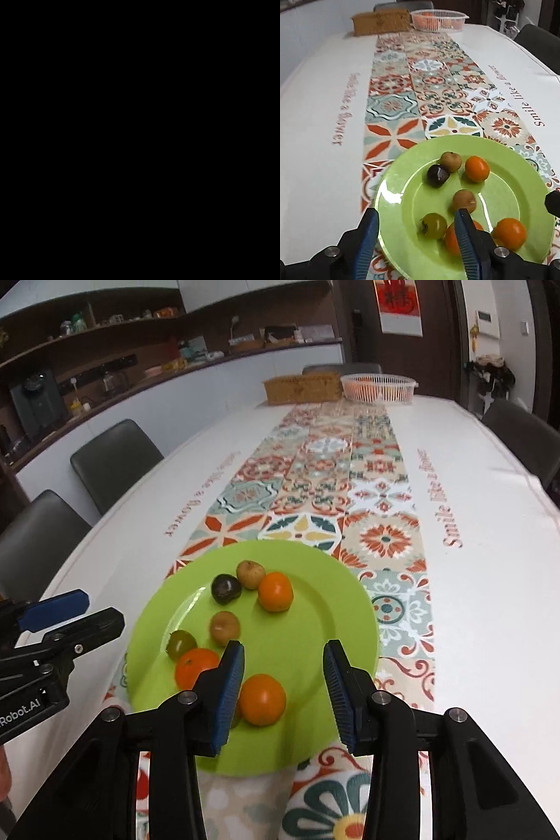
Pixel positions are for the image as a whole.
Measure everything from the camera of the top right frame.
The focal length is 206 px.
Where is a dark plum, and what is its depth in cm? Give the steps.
Position in the image: (437, 175)
Opposite edges: (428, 184), (444, 167)
Size in the image = √((444 − 428)² + (184 − 167)²) = 23 px
Actual size ≈ 2.8 cm
Distance = focal length × actual size / size in the image = 206 × 2.8 / 23 = 25.1 cm
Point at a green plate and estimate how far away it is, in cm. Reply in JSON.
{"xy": [513, 165], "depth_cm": 26.2}
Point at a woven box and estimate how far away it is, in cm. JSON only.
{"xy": [381, 21], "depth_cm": 73.4}
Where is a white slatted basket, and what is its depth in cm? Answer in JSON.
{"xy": [438, 19], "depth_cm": 72.0}
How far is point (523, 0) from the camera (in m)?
1.35
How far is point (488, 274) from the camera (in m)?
0.07
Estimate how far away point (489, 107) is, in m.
0.38
